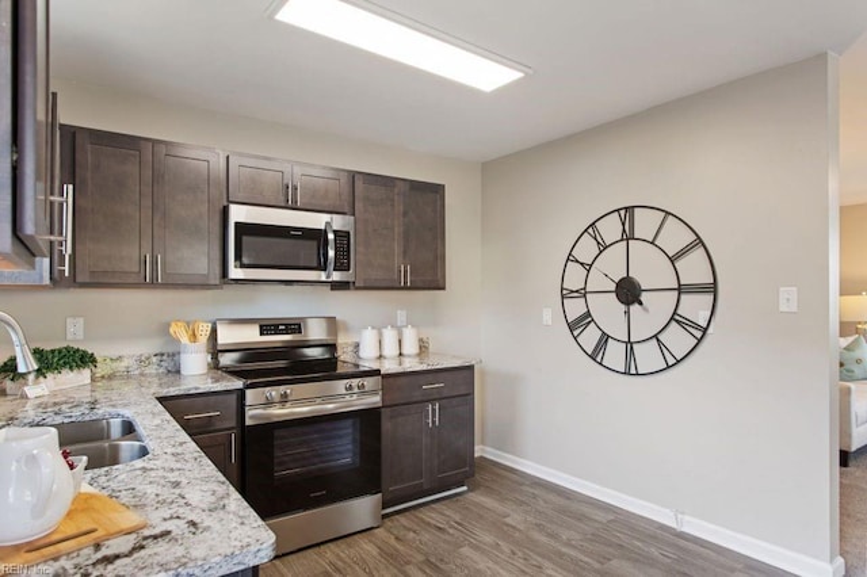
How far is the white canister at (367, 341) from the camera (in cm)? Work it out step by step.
Endpoints: (369, 326), (369, 360)
Actual span ≈ 23.1 cm
Span in the image = 360 − 326 = 34 px
Focal length ≈ 510 px
Distance from the camera = focal length × actual span ÷ span in the image = 510 × 23.1 ÷ 34 = 346.5 cm
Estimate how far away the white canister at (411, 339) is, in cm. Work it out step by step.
Endpoints: (410, 325), (410, 357)
Actual span ≈ 22.9 cm
Span in the image = 357 − 325 = 32 px
Distance from the camera = focal length × actual span ÷ span in the image = 510 × 22.9 ÷ 32 = 365.0 cm
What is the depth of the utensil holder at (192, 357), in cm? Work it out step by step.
Endpoints: (193, 343), (193, 375)
Actual span ≈ 17.6 cm
Span in the image = 375 − 343 = 32 px
Distance from the camera = focal length × actual span ÷ span in the image = 510 × 17.6 ÷ 32 = 280.5 cm
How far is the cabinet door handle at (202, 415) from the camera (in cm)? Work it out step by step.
Endpoints: (183, 418), (221, 413)
Actual span ≈ 18.1 cm
Span in the image = √((221 − 183)² + (418 − 413)²) = 38 px
Distance from the camera = focal length × actual span ÷ span in the image = 510 × 18.1 ÷ 38 = 242.9 cm
